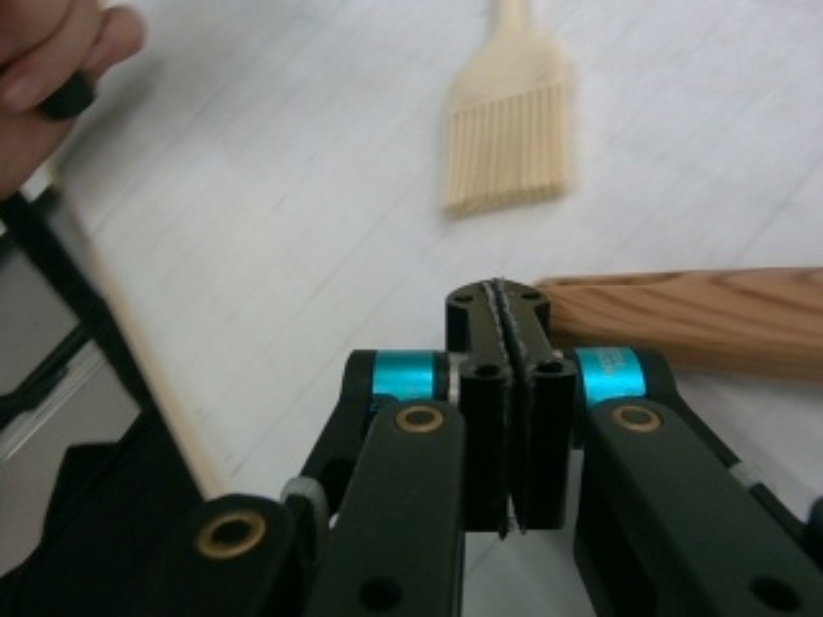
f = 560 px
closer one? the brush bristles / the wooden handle The wooden handle is closest.
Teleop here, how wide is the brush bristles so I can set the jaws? Close to 28 mm.
